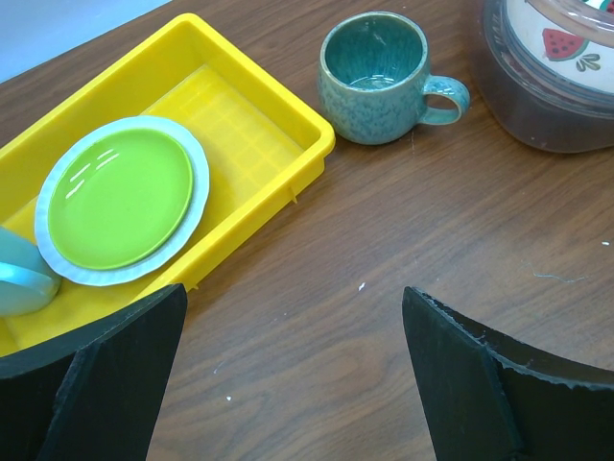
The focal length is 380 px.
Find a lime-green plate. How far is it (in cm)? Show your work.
Pixel: (120, 199)
Edge pixels: (63, 256), (177, 142)
Size in pixels = √((177 − 63)² + (256 − 142)²) = 161 px
Actual size ≈ 14.9 cm
Depth = focal length × actual size / size in pixels = 380 × 14.9 / 161 = 35.2 cm
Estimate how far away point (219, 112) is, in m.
0.426
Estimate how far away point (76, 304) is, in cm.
36.5
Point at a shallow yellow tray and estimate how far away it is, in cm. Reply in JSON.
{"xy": [265, 143], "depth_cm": 40.2}
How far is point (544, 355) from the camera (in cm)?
8.1
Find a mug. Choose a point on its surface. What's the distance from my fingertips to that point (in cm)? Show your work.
Where the fingertips would meet: pixel (292, 295), depth ≈ 14.8 cm
Mug: pixel (376, 81), depth ≈ 39.9 cm
Forward = object depth − fingertip depth = 39.9 − 14.8 = 25.1 cm
Right of the fingertips ≈ 7.6 cm
Down from the fingertips ≈ -18.8 cm
Distance = √(forward² + right² + down²) = √(25.1² + 7.6² + (-18.8)²) = 32.3 cm
